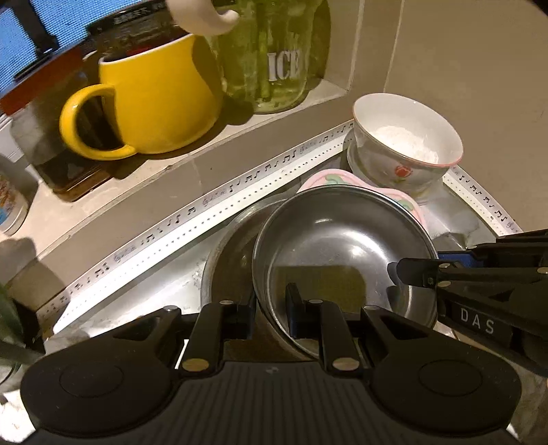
Work out how far the spot at pixel column 140, row 96 is from the camera's viewpoint.
5.0 in

How much farther from the viewer is the spot at pixel column 286, row 103 than the green-tinted jar seen at column 274, row 61?
1.8 in

How far is the yellow mug seen at column 160, row 99 from where the picture was taken?
5.3 in

What is the distance between the camera and the spot at pixel column 68, row 185?
5.8 in

Is the spot at pixel column 114, row 337 nearer than 2 in to the camera or not? Reply YES or NO.
NO

Is the spot at pixel column 156, row 291 in front of the spot at pixel column 428, row 163, as seen from the camera? Reply YES or NO.
NO

Tell me the distance between the camera and the spot at pixel column 360, row 195.
6.5 in

